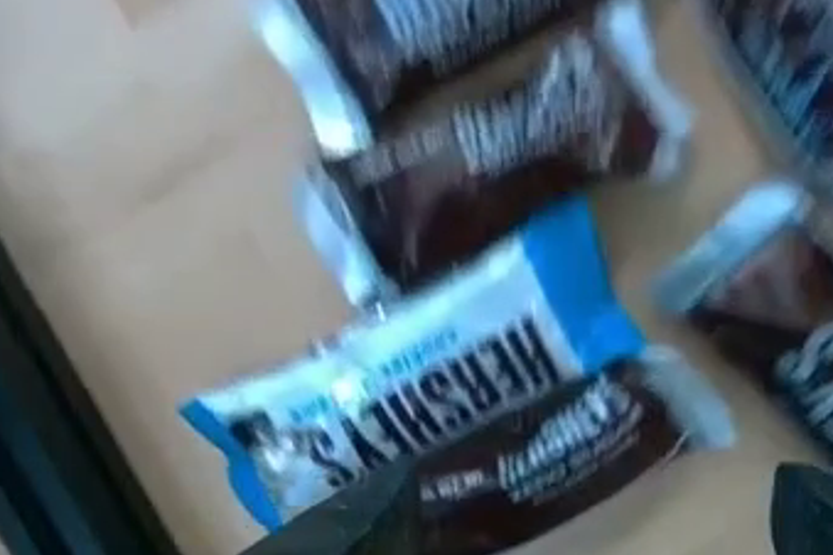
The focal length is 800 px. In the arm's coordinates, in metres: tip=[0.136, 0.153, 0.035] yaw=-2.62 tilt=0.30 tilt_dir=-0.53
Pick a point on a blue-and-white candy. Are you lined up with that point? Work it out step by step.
Blue-and-white candy: at (418, 372)
Where the gripper would land: (621, 449)
Gap right in the image ≈ -0.038 m
Gap up in the image ≈ 0.014 m
Image right, in the arm's axes = (cos(yaw), sin(yaw)) = (cos(-2.62), sin(-2.62)) = (-0.867, -0.498)
Image up, in the arm's axes = (-sin(yaw), cos(yaw)) = (0.498, -0.867)
Move = gap right · image right + gap up · image up = -0.038 · (-0.867, -0.498) + 0.014 · (0.498, -0.867) = (0.040, 0.007) m
Goal = tip + move = (0.136, 0.153) + (0.040, 0.007) = (0.176, 0.160) m
Distance to move = √(0.040² + 0.007²) = 0.041 m
Lined up (within 0.02 m)? 0.041 ≥ 0.02, so no
